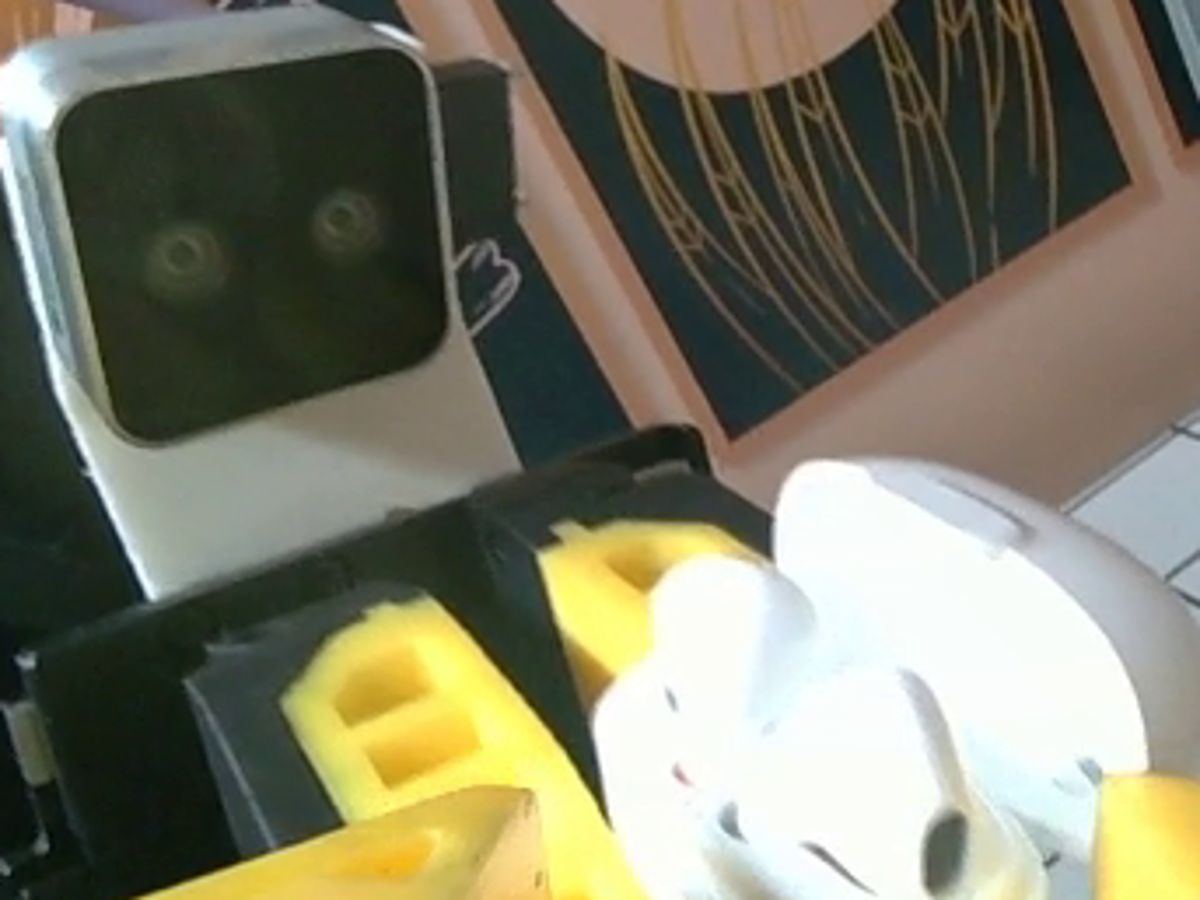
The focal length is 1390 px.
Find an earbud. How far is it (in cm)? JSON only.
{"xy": [858, 782], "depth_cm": 9.0}
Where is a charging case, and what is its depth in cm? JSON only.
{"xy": [1061, 660], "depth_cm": 9.4}
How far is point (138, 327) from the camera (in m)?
0.147
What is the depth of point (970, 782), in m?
0.093
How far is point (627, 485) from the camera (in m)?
0.171
